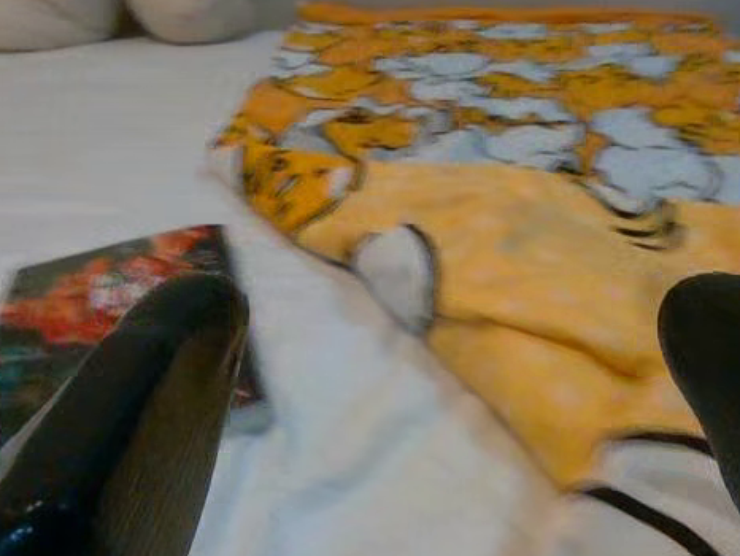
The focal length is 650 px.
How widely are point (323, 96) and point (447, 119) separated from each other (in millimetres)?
173

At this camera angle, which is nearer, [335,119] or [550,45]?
[335,119]

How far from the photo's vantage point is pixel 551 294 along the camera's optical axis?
316mm

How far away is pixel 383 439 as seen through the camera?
304mm

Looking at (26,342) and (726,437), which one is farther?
(26,342)

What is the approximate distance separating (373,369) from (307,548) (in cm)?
10.6

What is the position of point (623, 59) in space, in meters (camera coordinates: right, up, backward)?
(0.356, 0.307, -0.866)

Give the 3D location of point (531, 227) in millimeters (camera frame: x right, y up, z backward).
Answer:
(96, 30, -375)

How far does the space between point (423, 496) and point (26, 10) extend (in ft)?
3.607

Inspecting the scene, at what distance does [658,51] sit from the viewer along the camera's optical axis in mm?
899

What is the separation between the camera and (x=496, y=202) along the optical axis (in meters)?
0.396

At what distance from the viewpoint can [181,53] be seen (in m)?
1.018

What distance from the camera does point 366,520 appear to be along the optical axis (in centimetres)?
26.8

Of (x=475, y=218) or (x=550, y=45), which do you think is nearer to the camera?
(x=475, y=218)

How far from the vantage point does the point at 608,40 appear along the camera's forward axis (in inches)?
38.17

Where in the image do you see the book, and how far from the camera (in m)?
(77, 329), 0.374 m

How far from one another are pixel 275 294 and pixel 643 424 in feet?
0.784

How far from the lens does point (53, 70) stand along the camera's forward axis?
0.937m
